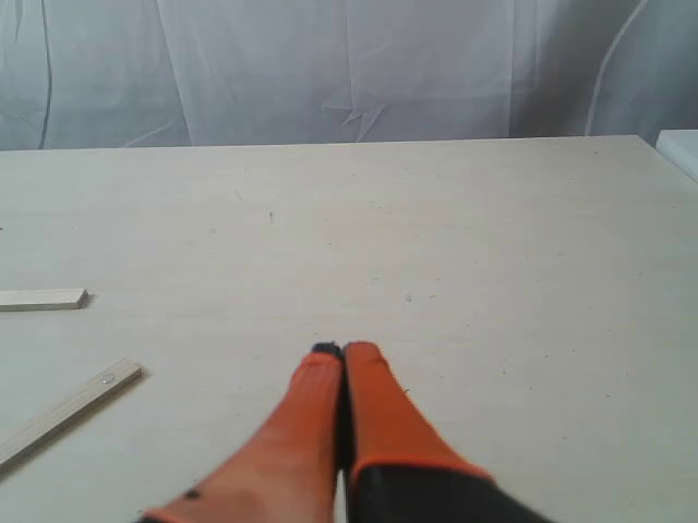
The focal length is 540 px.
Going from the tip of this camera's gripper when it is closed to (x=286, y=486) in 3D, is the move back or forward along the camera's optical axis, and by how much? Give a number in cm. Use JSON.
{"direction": "back", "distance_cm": 5.5}

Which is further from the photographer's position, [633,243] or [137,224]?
[137,224]

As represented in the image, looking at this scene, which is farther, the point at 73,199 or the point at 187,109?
the point at 187,109

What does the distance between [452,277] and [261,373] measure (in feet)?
0.58

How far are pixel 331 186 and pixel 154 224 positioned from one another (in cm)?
18.7

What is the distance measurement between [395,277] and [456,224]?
0.341 ft

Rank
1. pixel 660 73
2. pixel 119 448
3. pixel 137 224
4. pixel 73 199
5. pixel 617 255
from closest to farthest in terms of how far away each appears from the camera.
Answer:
pixel 119 448 < pixel 617 255 < pixel 137 224 < pixel 73 199 < pixel 660 73

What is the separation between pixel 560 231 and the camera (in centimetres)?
50.0

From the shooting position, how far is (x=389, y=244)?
0.49m

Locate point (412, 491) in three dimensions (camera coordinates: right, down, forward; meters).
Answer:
(0.008, 0.030, 0.065)

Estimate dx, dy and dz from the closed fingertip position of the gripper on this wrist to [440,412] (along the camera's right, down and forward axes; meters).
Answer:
(0.057, 0.075, 0.211)

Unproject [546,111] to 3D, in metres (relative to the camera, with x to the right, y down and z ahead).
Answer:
(0.286, -0.183, 0.778)

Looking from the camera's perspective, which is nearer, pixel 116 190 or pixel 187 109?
pixel 116 190

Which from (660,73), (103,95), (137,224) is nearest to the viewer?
(137,224)

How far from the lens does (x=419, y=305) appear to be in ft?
1.36

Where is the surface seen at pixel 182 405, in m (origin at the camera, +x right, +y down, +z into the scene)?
(-0.104, 0.106, 0.341)

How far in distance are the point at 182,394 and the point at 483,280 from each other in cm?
24.5

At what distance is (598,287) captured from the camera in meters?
0.43

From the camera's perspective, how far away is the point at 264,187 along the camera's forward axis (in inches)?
23.37

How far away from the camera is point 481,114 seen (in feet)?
2.57

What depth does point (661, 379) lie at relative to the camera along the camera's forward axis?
1.141 feet

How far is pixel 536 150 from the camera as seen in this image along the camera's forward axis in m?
0.66

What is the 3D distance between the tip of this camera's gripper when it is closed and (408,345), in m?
0.27

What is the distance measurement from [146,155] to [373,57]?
0.33 m

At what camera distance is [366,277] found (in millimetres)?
449

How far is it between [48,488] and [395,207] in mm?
371

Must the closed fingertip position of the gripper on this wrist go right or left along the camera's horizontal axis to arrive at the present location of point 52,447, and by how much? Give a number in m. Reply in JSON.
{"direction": "left", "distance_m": 0.172}
